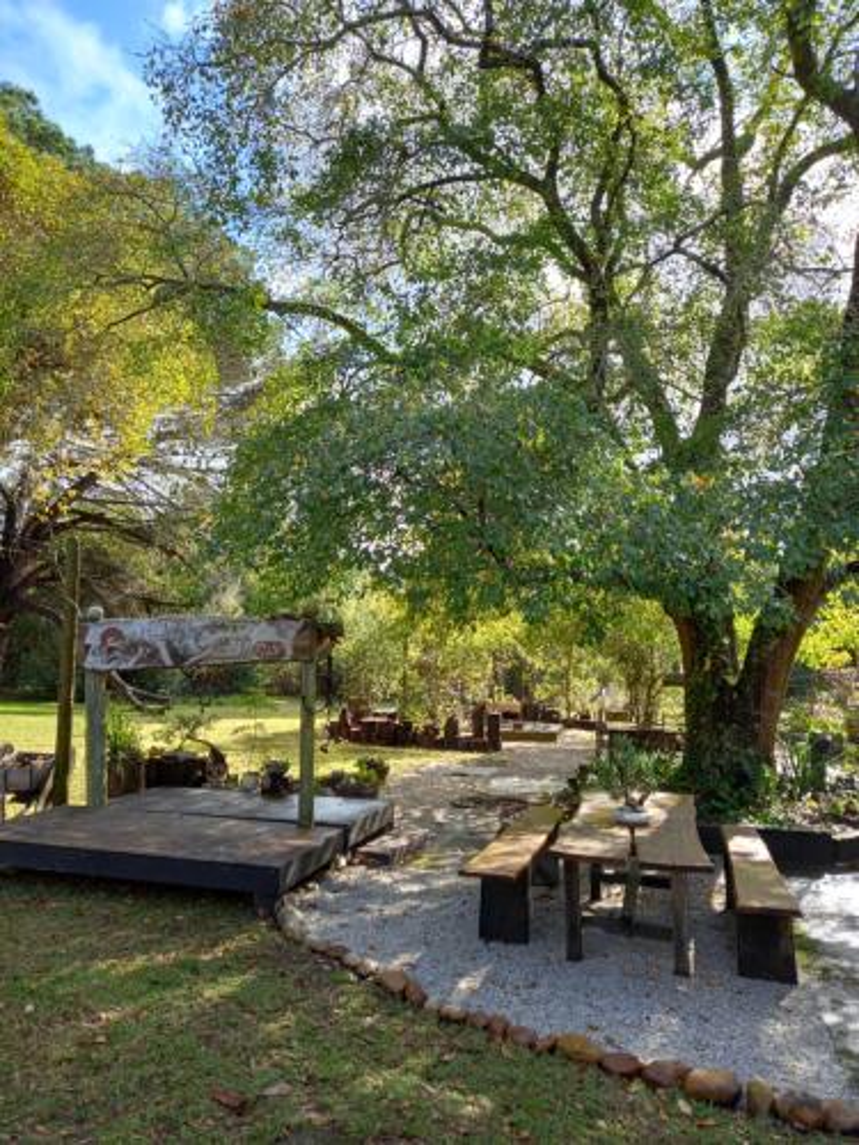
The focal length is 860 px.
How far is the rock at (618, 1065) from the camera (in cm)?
330.6
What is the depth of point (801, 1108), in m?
3.023
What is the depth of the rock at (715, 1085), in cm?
315.0
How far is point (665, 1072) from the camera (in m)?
3.236
